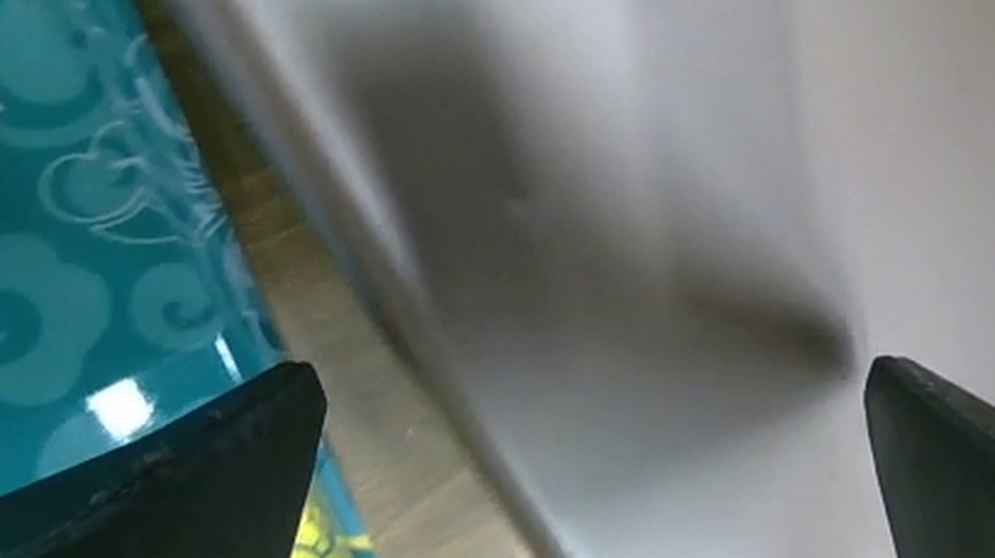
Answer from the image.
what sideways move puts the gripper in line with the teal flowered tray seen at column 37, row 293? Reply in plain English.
3.4 in left or so.

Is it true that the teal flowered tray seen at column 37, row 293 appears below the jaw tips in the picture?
No.

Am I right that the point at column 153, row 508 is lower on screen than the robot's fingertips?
Yes.

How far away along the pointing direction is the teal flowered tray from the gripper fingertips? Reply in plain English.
That'd be 0.4 in.

